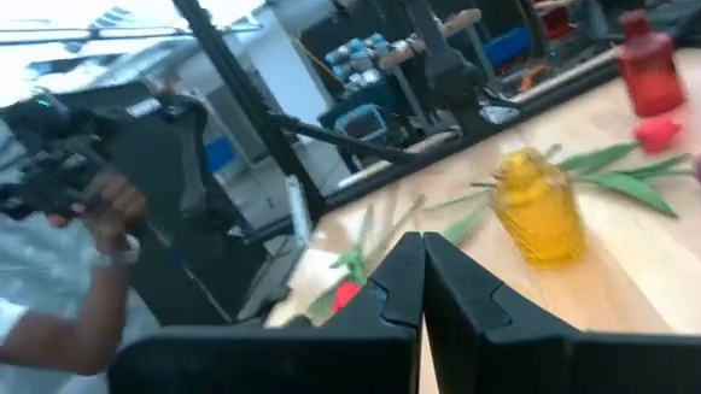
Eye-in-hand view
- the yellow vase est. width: 6.5 cm
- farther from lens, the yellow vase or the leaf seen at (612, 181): the leaf
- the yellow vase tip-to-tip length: 10.5 cm
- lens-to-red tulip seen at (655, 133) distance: 41.4 cm
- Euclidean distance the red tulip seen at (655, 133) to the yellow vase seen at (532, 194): 20.1 cm
